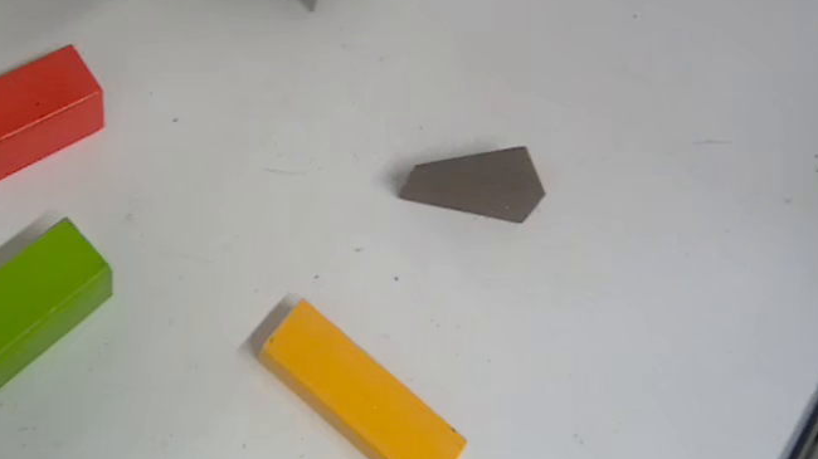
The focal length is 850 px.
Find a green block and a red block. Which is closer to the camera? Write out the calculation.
Green block: at (15, 313), depth ≈ 33.2 cm
Red block: at (32, 110), depth ≈ 37.4 cm
Depths: 33.2 < 37.4
Closer to the camera: green block
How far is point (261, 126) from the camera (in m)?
0.42
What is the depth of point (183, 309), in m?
0.38
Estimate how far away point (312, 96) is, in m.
0.44
